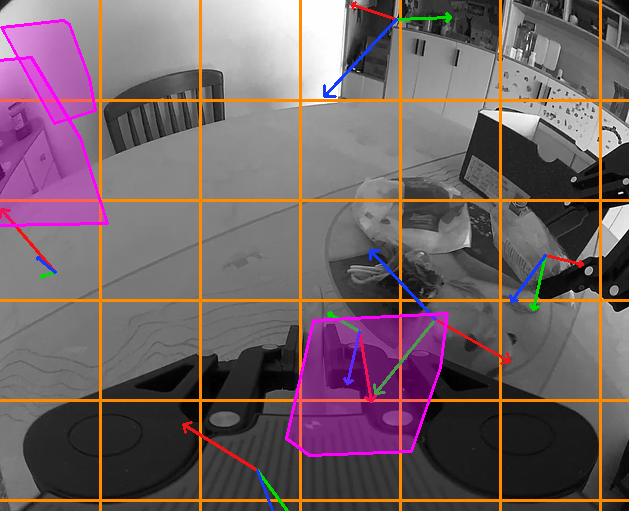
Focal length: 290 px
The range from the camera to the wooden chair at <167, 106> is 865 mm.
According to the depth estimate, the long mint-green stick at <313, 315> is 152 mm from the camera.
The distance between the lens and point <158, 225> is 277 mm.
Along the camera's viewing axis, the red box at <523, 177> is 279 mm out.
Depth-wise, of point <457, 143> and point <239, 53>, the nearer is point <457, 143>.
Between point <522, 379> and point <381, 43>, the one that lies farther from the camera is point <381, 43>.
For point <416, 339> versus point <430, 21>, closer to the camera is point <416, 339>.
